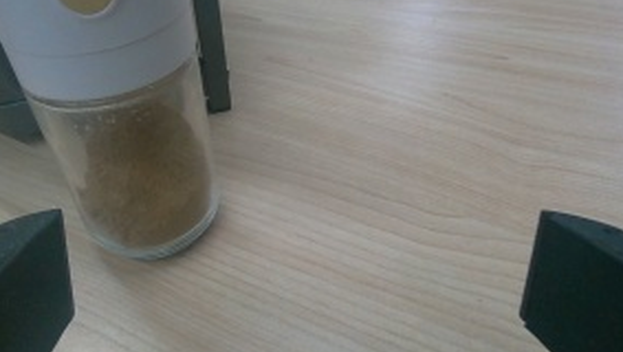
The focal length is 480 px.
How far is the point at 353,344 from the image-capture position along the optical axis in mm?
171

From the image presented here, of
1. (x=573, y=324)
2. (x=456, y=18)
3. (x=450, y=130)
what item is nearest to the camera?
(x=573, y=324)

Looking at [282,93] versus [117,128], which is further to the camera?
[282,93]

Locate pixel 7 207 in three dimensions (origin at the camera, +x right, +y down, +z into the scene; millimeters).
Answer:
(-151, 16, 221)

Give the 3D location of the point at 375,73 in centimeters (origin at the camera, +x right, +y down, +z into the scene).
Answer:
(4.0, -6.6, 31.9)

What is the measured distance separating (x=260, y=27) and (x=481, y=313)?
27.8 cm

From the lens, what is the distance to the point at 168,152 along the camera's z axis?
6.74 inches

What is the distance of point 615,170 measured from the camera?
246mm

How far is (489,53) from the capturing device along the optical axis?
338 mm

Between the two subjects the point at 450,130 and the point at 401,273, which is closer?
the point at 401,273

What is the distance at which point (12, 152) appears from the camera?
255 millimetres

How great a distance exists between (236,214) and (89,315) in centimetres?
7.7

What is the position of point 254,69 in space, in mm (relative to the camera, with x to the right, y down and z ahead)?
(-40, -73, 326)

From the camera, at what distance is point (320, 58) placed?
33.6 centimetres

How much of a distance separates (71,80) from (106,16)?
0.079 ft

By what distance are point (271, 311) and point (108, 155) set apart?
84 mm

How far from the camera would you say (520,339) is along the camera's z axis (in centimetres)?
17.5

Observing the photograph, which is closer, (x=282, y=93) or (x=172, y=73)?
(x=172, y=73)

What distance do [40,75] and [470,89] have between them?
0.792ft

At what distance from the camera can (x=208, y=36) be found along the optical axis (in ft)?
0.850

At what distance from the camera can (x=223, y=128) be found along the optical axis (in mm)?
271

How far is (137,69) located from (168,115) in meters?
0.021

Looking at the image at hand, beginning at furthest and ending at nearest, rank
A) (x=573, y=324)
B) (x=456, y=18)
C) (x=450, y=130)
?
1. (x=456, y=18)
2. (x=450, y=130)
3. (x=573, y=324)
